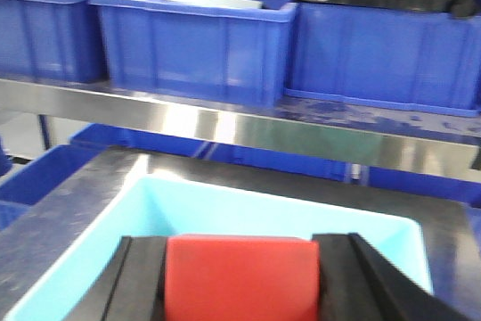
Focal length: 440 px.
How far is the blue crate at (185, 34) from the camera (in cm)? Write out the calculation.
True size: about 33.3 cm
Edges: (102, 24), (288, 47)
Size in the image = sqrt((288 - 102)^2 + (47 - 24)^2) = 187 px
Distance from the camera = focal length * true size / size in the image = 440 * 33.3 / 187 = 78.4 cm
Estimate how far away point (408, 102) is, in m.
0.81
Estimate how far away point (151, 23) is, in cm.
76.3
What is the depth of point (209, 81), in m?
0.78
